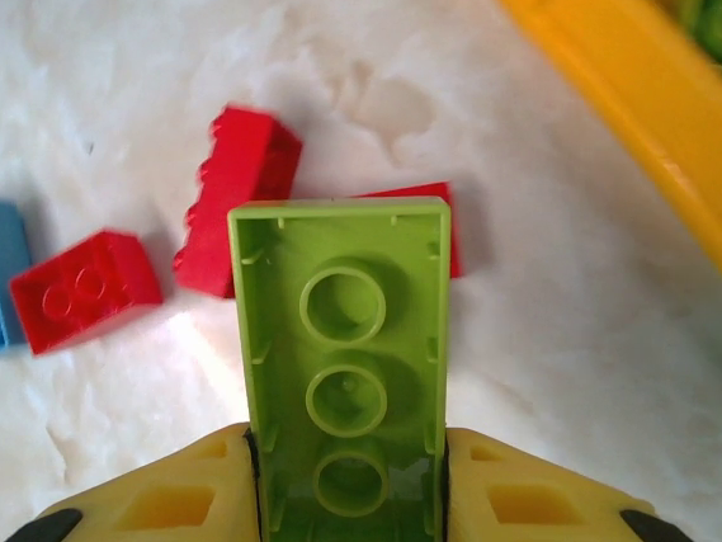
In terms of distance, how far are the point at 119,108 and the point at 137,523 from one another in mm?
190

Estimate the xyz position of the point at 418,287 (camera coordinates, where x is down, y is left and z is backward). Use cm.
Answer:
(0.3, -1.0, -8.5)

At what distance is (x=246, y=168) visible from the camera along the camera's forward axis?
163 mm

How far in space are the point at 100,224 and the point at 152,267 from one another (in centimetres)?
3.2

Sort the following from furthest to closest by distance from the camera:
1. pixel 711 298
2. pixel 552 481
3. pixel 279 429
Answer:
pixel 711 298 > pixel 279 429 > pixel 552 481

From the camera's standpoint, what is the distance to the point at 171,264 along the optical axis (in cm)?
20.1

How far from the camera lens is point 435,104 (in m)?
0.184

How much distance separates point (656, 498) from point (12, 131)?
0.294m

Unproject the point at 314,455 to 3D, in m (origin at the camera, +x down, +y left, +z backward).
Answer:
(0.035, 0.009, -0.093)

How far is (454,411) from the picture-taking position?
0.580ft

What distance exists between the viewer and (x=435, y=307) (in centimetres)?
8.6

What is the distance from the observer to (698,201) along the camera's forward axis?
0.447ft

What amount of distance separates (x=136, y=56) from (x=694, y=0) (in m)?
0.205

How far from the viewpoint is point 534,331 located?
173 mm

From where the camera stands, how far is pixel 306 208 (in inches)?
3.12

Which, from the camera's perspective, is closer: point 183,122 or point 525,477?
point 525,477

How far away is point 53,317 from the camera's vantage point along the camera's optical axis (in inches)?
7.36

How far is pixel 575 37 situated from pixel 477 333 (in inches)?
3.82

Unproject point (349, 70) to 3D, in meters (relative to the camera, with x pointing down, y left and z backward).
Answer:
(-0.077, 0.004, -0.191)

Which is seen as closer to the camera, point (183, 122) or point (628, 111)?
point (628, 111)

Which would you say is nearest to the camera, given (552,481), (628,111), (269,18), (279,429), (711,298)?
(552,481)

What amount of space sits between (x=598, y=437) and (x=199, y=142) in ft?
0.604

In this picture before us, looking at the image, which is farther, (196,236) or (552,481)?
(196,236)
